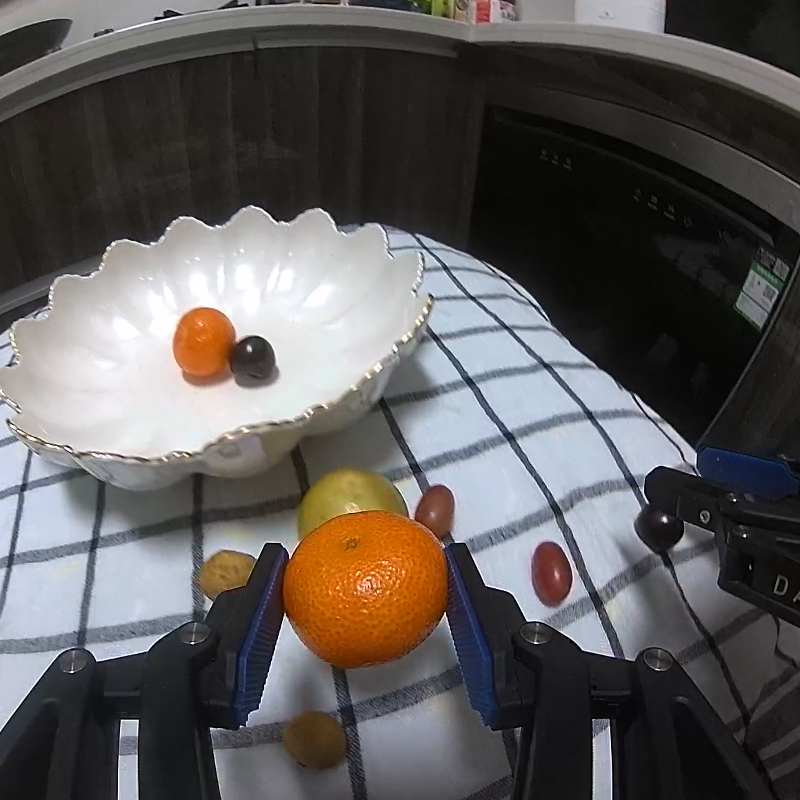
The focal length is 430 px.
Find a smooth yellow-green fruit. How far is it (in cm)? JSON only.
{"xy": [348, 496], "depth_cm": 16.4}
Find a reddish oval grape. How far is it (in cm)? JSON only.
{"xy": [434, 510], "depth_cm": 19.3}
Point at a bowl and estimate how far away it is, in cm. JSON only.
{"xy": [107, 405], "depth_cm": 24.8}
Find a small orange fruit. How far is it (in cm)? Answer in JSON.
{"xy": [204, 341], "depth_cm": 24.2}
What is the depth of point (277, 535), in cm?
19.9
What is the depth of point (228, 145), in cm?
53.0
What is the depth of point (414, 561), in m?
0.102
